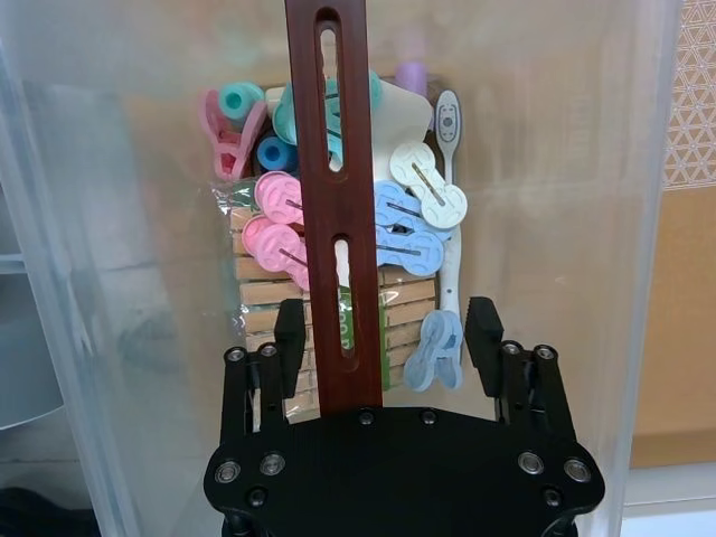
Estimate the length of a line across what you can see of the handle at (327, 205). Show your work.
True size ≈ 2.0 cm
Endpoints: (302, 208), (372, 202)
Apparent size = √((372 - 302)² + (208 - 202)²) = 70 px
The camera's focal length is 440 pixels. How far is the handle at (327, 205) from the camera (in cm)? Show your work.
Depth = focal length × true size / apparent size = 440 × 2.0 / 70 = 12.6 cm
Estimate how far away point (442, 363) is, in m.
0.29
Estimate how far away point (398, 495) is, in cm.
10.4
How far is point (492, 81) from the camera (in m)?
0.27
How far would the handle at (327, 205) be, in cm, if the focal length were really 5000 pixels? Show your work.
Depth = focal length × true size / apparent size = 5000 × 2.0 / 70 = 142.9 cm
